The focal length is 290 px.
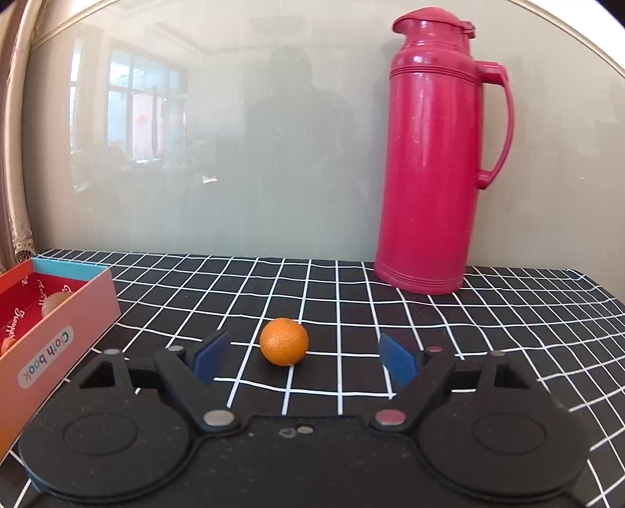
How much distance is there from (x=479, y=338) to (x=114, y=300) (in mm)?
377

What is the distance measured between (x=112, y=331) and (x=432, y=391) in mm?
289

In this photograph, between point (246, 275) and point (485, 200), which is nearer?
point (246, 275)

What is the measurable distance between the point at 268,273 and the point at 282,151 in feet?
0.600

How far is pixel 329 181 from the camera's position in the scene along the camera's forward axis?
0.420 m

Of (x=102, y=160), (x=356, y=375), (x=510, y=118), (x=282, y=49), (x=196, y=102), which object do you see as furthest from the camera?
(x=102, y=160)

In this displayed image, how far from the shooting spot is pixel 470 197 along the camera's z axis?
0.304m

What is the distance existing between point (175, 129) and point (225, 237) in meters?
0.202

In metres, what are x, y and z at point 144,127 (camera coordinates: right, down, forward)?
(-0.276, -0.236, 0.399)

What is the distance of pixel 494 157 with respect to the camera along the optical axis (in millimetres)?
376

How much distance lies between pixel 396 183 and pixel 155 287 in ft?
1.071

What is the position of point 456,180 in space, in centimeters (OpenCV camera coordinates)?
(17.4, -9.9, 29.4)

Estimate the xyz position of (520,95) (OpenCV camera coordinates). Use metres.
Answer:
(0.366, -0.291, 0.328)

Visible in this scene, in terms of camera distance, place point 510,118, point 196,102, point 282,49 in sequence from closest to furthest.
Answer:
point 510,118 → point 282,49 → point 196,102

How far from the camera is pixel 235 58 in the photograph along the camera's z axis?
0.354 meters

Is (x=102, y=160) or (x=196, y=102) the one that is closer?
(x=196, y=102)

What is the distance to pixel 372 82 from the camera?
358 millimetres

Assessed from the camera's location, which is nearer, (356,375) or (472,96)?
(356,375)

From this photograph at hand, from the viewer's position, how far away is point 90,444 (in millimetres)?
38

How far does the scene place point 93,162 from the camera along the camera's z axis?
42.2 centimetres

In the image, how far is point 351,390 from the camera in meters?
0.200

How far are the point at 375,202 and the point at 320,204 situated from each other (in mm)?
83

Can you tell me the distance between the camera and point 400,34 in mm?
321
